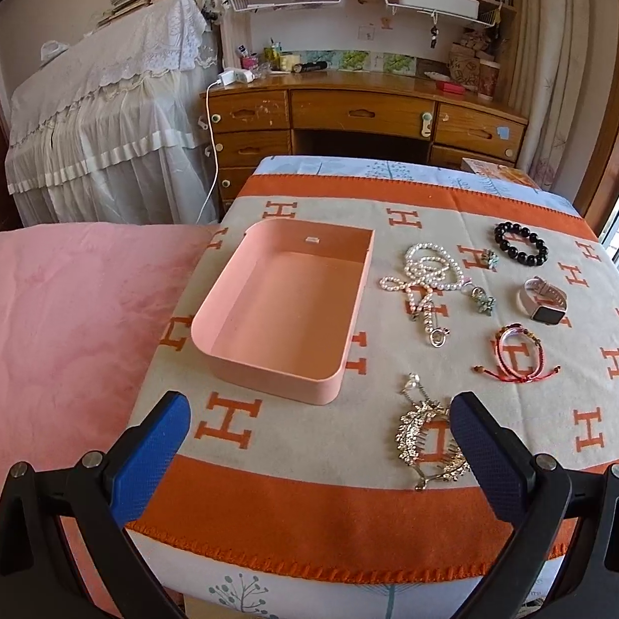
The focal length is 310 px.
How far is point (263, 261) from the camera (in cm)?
34.8
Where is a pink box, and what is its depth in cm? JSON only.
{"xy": [274, 321], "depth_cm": 30.0}
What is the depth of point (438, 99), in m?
0.78
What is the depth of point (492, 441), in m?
0.08
